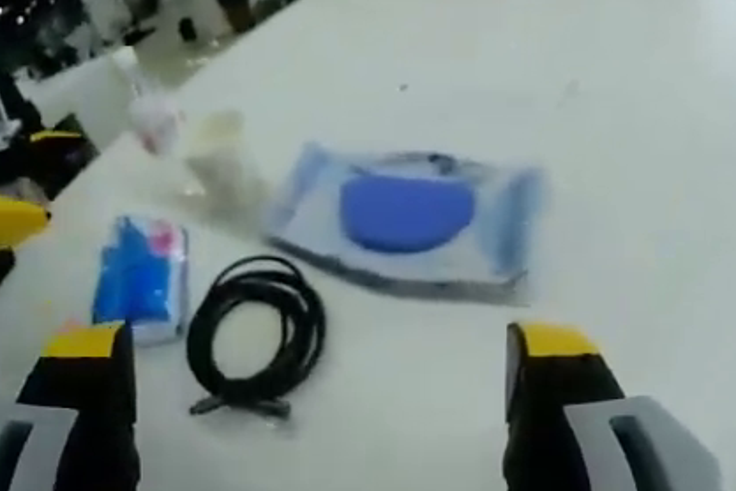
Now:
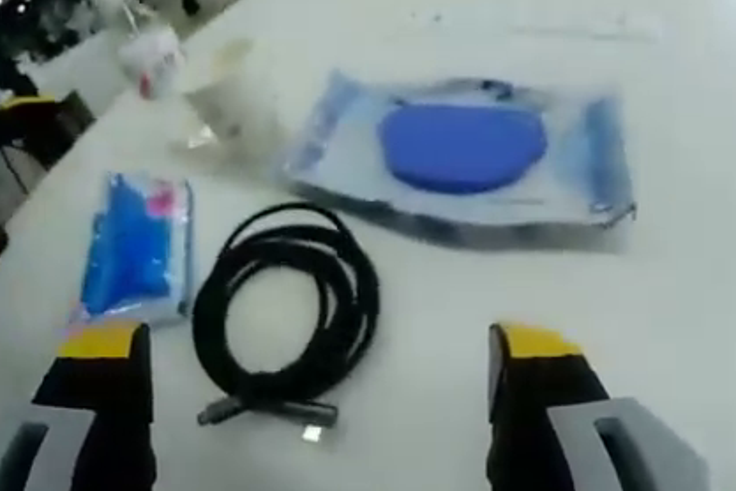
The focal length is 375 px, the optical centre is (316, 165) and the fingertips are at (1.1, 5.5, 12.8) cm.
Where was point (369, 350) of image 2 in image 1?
[319, 365]
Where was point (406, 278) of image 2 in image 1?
[349, 315]
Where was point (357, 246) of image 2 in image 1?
[313, 289]
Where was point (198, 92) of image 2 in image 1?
[195, 159]
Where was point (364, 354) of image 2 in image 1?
[315, 366]
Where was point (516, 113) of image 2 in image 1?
[453, 187]
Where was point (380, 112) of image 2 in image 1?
[342, 179]
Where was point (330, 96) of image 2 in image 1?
[303, 165]
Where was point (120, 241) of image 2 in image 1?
[129, 273]
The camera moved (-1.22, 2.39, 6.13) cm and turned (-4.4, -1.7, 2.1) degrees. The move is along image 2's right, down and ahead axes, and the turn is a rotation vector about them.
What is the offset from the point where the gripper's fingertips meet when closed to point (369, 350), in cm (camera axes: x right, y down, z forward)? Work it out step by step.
In image 1: (319, 365)
Lens distortion: too large to triangulate
Depth by eye ~ 15.3 cm
Right of the camera ~ 2.4 cm
Down from the camera ~ 8.3 cm
Offset = (right, down, depth) - fingertips = (2.4, 8.3, 15.3) - (1.1, 5.5, 12.8) = (1.3, 2.8, 2.5) cm
Between the fingers? no
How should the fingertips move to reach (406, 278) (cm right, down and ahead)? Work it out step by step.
In image 1: (349, 315)
Lens distortion: small
With the camera's turn undone = (349, 315) rotated by (4.4, 1.7, -2.1) degrees = (364, 281)
Shift in x = 364 - 406 = -42 px
Pixels from centre = 364 - 316 = 48 px
Depth = (focal length * move right - pixels from centre * move ahead) / shift = (375 * (-1.22) - 48 * 6.13) / (-42) = (-457.5 - 294.24) / (-42) = -751.74 / (-42) = 17.9 cm
Right of the camera ~ 4.5 cm
Down from the camera ~ 5.7 cm
Offset = (right, down, depth) - fingertips = (4.5, 5.7, 17.9) - (1.1, 5.5, 12.8) = (3.4, 0.2, 5.1) cm
Between the fingers? no
